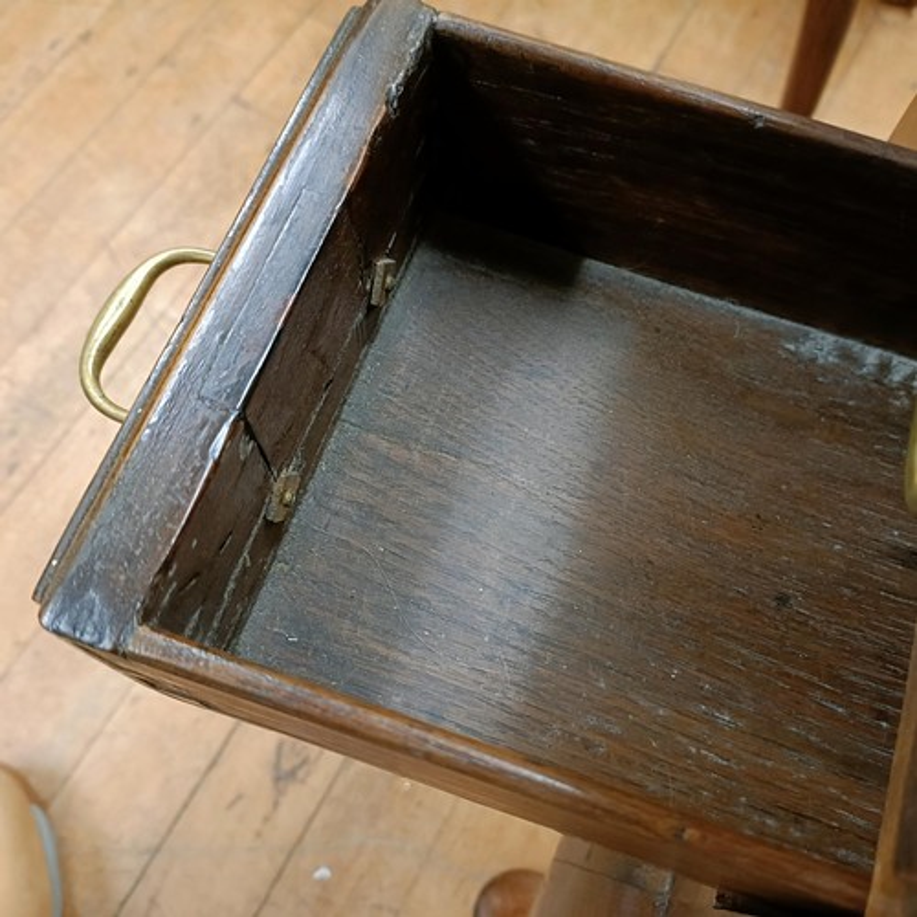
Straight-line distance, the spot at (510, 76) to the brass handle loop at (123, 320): 8.2 in.
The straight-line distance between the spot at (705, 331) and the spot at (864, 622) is 6.6 in.
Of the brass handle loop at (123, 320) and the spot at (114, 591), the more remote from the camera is the brass handle loop at (123, 320).
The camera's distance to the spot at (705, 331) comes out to 32.2 in.
